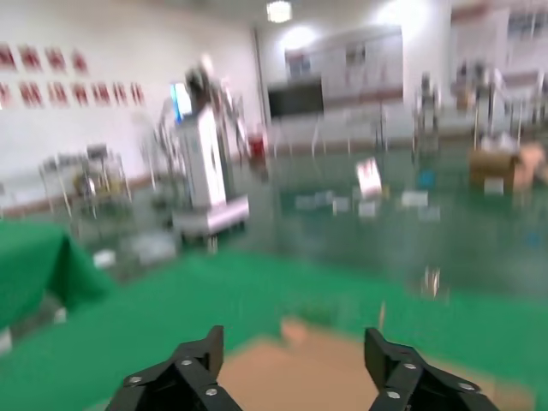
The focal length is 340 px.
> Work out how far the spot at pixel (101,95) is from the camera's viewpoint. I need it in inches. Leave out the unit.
209.8
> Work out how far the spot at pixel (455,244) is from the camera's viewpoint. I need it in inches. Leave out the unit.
97.2
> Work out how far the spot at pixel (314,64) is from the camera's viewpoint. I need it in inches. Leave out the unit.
272.6
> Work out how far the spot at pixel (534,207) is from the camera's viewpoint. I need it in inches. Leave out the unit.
117.6
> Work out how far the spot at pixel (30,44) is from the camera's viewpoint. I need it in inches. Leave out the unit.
178.9
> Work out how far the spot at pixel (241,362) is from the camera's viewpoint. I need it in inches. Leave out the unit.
18.0
